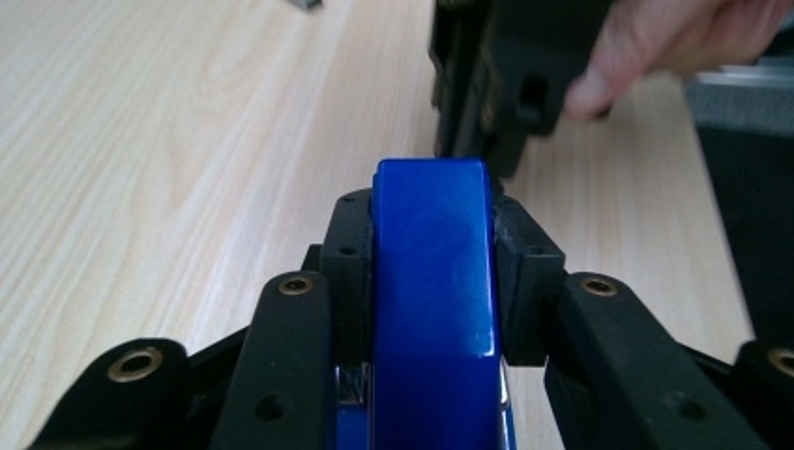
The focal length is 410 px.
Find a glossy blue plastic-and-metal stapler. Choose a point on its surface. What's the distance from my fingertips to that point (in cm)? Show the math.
Where the fingertips would meet: pixel (433, 232), depth ~ 11.2 cm
Glossy blue plastic-and-metal stapler: pixel (433, 272), depth ~ 7.1 cm
Forward = object depth - fingertip depth = 7.1 - 11.2 = -4.1 cm
Right of the fingertips ~ -0.4 cm
Down from the fingertips ~ 0.6 cm
Total distance = sqrt(forward**2 + right**2 + down**2) = sqrt((-4.1)**2 + (-0.4)**2 + 0.6**2) = 4.2 cm
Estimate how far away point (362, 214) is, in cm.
8.0
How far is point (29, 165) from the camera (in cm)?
21.6
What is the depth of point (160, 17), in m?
0.276
